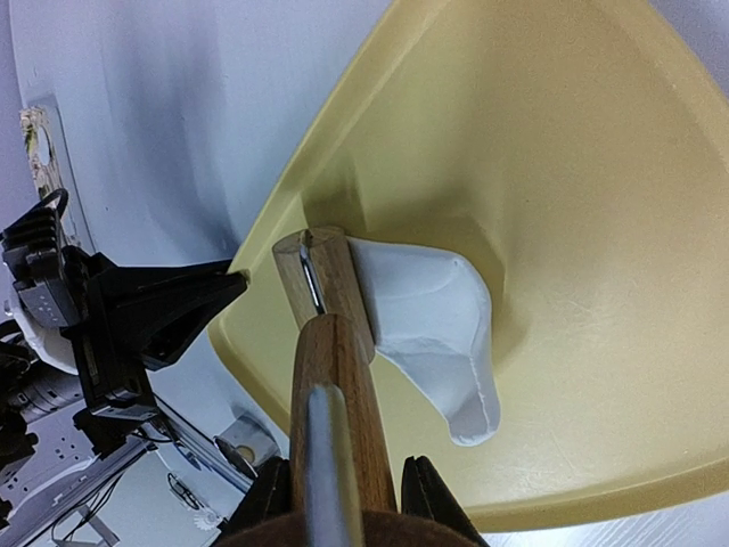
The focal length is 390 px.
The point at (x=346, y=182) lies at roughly 146mm from the camera.
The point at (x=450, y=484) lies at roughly 208mm from the camera.
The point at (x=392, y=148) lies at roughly 128mm from the camera.
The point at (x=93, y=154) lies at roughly 281mm from the camera.
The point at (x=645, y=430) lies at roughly 118mm from the camera.
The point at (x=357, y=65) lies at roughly 118mm from the camera.
